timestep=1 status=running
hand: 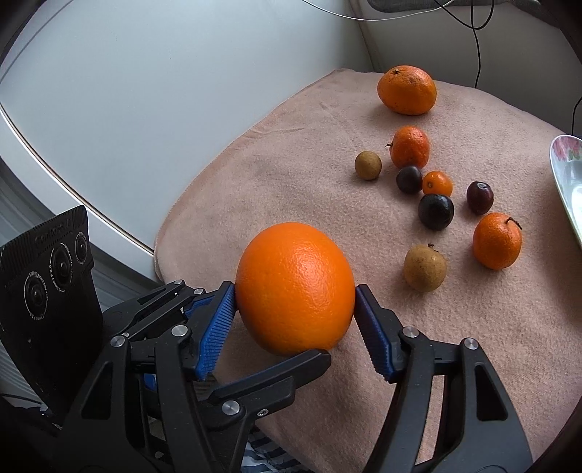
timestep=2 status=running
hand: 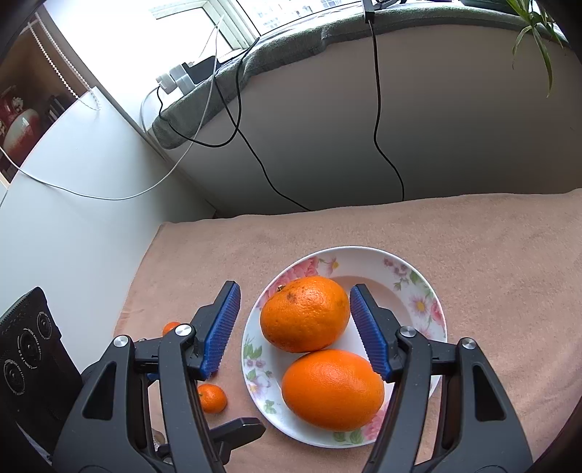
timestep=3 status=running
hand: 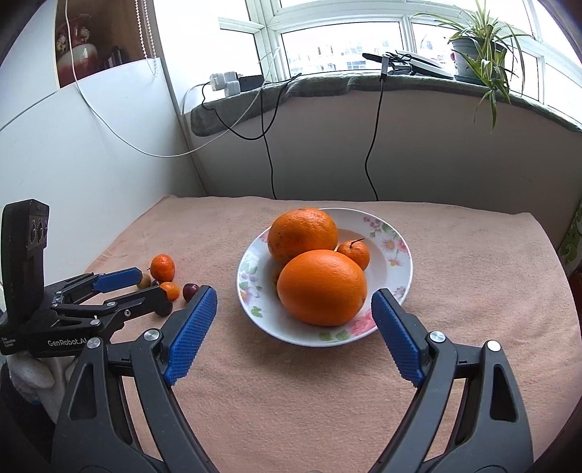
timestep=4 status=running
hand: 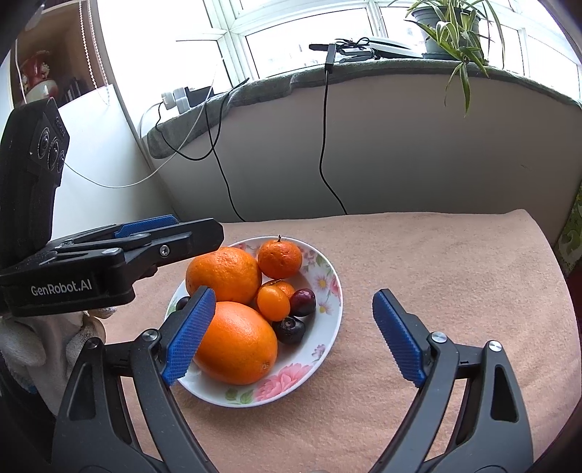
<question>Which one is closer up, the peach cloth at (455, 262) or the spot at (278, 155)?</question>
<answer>the peach cloth at (455, 262)</answer>
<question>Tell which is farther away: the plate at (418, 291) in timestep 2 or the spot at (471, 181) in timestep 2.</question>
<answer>the spot at (471, 181) in timestep 2</answer>
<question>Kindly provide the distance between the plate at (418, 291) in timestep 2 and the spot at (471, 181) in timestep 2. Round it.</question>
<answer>roughly 31 centimeters</answer>
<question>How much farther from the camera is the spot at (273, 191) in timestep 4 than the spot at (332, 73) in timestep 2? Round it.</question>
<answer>21 centimeters</answer>
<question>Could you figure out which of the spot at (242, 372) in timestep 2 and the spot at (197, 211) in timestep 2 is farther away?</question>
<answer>the spot at (197, 211) in timestep 2</answer>
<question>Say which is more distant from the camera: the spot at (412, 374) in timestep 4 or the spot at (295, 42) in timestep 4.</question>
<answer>the spot at (295, 42) in timestep 4</answer>
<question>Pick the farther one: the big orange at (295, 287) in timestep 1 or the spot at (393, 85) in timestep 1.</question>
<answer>the spot at (393, 85) in timestep 1</answer>
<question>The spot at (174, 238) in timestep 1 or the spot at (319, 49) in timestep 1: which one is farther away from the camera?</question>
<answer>the spot at (319, 49) in timestep 1</answer>
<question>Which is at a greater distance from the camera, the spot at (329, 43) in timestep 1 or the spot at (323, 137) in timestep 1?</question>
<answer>the spot at (329, 43) in timestep 1</answer>
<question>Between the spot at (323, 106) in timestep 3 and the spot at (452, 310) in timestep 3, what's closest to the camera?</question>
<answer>the spot at (452, 310) in timestep 3</answer>
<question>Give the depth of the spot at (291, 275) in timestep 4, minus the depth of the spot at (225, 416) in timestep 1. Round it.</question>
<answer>14 centimeters</answer>
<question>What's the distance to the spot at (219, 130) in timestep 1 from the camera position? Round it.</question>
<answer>roughly 29 centimeters</answer>
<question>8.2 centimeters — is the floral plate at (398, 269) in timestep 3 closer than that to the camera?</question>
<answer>no</answer>
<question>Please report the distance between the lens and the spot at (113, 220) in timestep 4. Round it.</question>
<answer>roughly 43 centimeters</answer>
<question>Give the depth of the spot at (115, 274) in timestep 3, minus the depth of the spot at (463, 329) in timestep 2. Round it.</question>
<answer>4 centimeters</answer>
